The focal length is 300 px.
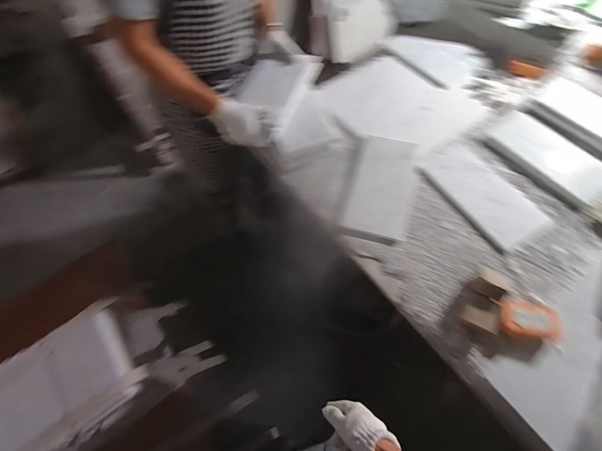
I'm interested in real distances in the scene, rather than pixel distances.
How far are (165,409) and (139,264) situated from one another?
23.08 inches

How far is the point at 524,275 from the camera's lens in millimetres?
665

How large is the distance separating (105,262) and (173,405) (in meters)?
1.06

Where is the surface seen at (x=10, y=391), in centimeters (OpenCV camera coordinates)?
(-82.6, 47.3, 85.6)

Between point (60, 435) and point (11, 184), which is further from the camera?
point (11, 184)

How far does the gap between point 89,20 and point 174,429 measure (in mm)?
1544

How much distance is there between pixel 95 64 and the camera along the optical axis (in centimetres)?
141.0

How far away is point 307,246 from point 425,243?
667mm

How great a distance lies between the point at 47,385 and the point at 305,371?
2.742ft

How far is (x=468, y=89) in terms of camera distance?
3.141 feet

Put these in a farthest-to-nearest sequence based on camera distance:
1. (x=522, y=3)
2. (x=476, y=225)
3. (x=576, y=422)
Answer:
(x=522, y=3)
(x=476, y=225)
(x=576, y=422)

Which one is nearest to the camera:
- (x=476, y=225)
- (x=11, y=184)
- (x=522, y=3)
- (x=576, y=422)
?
(x=576, y=422)

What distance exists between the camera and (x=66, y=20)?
45.04 inches

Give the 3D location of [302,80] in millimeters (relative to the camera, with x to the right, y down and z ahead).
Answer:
(4, -427, 888)

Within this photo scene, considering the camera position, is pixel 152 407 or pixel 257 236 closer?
pixel 152 407

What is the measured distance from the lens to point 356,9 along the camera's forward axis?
6.447ft

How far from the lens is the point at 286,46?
3.157ft

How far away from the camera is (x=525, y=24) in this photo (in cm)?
101.9

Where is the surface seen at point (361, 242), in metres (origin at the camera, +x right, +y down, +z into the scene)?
(0.146, 0.040, 0.726)

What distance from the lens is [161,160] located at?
1.91 m

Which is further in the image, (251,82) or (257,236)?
(257,236)

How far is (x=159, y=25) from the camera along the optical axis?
2.079 feet

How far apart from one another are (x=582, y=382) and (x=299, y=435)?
0.92 meters
